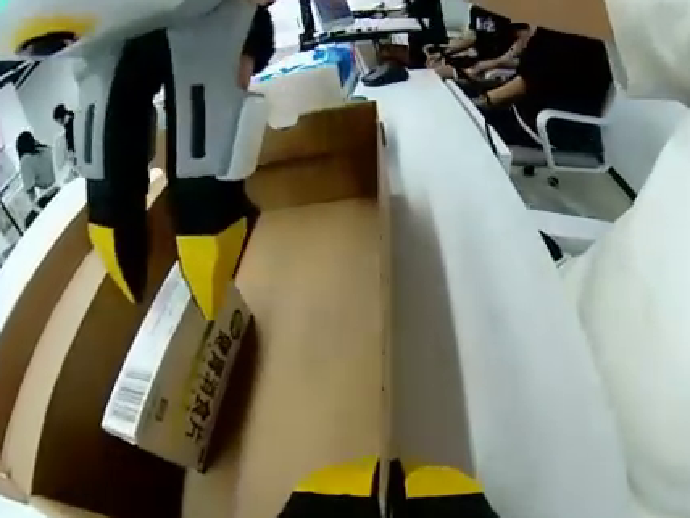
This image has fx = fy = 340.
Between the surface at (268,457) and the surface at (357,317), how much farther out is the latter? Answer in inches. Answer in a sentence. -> From the camera, the surface at (357,317) is more distant than the surface at (268,457) by 2.2 inches.
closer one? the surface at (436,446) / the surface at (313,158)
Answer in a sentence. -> When the surface at (436,446) and the surface at (313,158) are compared by distance to the camera, the closer is the surface at (436,446).
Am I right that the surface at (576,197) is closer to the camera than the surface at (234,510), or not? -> nope
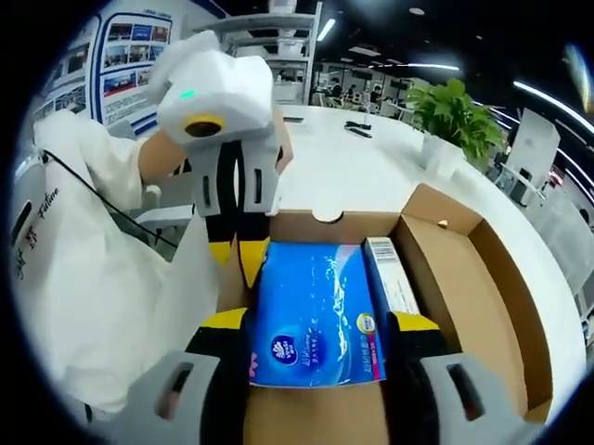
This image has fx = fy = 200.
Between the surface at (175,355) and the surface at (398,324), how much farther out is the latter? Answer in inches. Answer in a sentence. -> From the camera, the surface at (398,324) is more distant than the surface at (175,355) by 1.6 inches.
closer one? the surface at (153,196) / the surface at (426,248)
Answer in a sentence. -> When the surface at (153,196) and the surface at (426,248) are compared by distance to the camera, the closer is the surface at (426,248).
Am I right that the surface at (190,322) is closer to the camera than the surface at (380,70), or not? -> yep
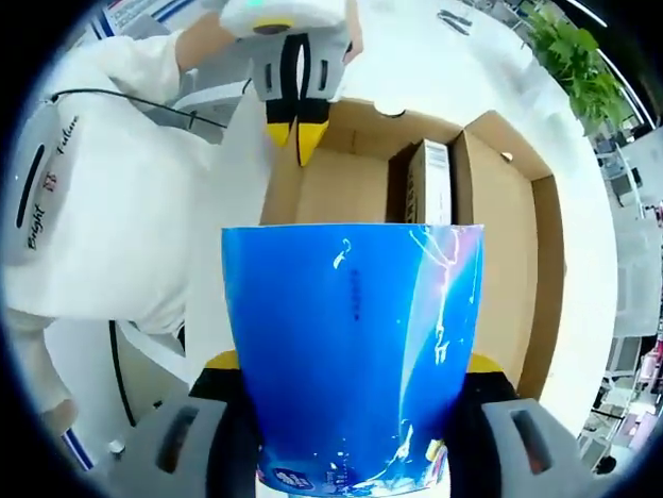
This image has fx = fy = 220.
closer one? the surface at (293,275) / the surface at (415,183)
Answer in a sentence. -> When the surface at (293,275) and the surface at (415,183) are compared by distance to the camera, the closer is the surface at (293,275).
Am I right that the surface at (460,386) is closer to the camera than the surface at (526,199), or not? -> yep
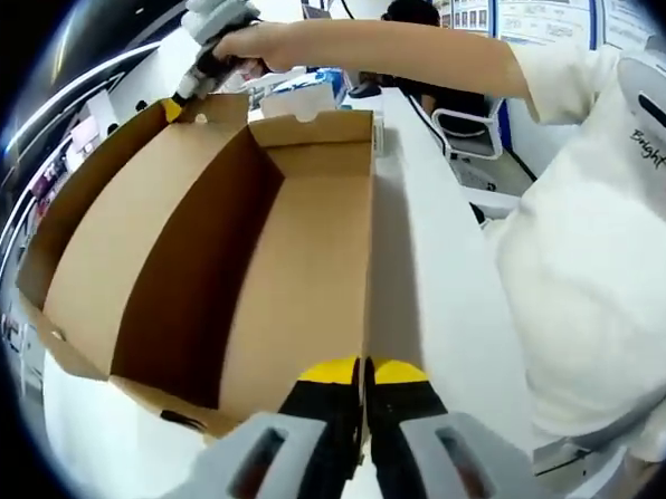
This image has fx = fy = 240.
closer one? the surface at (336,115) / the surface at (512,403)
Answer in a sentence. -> When the surface at (336,115) and the surface at (512,403) are compared by distance to the camera, the closer is the surface at (512,403).
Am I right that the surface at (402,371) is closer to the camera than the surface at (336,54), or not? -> yep
